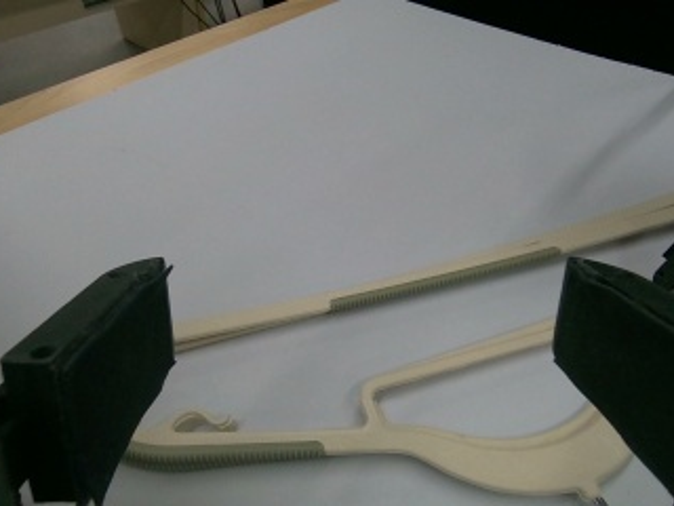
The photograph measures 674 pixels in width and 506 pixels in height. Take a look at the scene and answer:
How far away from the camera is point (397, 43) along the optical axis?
20.22 inches

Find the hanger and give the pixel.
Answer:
[439, 285]

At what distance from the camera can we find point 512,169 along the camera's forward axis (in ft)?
1.169

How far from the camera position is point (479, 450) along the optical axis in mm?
206

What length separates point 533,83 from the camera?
1.494 feet

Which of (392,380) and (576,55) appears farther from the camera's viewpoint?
(576,55)

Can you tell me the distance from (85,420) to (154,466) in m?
0.154

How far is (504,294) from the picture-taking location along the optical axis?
0.271 meters

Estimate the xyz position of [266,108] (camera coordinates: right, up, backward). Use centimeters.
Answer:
(-6.4, 13.0, -40.7)

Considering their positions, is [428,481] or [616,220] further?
[616,220]

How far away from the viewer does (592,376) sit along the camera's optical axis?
0.086 meters

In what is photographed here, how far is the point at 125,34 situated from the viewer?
186.9 centimetres

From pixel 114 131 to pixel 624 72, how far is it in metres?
0.498

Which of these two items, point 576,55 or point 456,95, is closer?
point 456,95

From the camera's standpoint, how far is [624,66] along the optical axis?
1.597 ft

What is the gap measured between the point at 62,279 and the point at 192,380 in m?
0.112

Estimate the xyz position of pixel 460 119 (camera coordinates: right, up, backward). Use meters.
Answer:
(0.107, 0.117, -0.404)

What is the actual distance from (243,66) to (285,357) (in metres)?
0.341
